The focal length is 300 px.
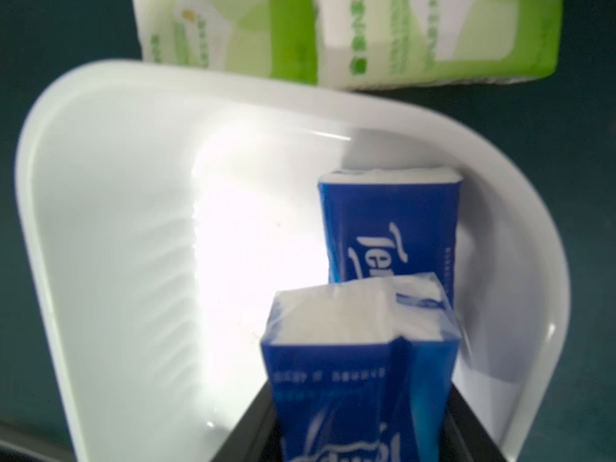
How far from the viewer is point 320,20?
74mm

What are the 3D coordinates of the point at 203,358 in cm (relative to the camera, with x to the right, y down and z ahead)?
(-6.1, 7.2, 20.0)

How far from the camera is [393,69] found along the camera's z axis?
2.99 inches

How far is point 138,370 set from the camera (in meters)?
0.164

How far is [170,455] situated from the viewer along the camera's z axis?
0.193 m

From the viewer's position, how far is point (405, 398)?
0.204ft

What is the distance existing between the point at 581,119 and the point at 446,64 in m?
0.073

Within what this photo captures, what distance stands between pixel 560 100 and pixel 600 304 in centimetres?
8.7

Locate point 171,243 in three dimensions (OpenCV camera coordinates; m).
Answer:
(-0.068, 0.005, 0.166)

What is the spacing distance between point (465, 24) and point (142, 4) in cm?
10.8

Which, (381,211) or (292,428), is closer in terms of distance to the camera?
(292,428)

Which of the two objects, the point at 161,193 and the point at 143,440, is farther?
the point at 143,440

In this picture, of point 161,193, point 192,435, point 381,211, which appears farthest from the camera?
point 192,435

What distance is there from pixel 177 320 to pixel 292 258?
73 mm

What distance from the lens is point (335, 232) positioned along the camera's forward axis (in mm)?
97

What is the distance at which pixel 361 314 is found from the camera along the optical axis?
0.067 m

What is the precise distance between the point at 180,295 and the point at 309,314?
0.131m

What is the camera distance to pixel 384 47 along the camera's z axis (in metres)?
0.073

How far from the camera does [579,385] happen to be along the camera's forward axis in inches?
5.36

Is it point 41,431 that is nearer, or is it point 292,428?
point 292,428

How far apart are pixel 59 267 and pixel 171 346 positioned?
77 millimetres

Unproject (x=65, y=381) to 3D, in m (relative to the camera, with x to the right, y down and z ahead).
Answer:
(-0.092, 0.053, 0.135)

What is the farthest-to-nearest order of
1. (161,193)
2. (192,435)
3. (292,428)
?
1. (192,435)
2. (161,193)
3. (292,428)
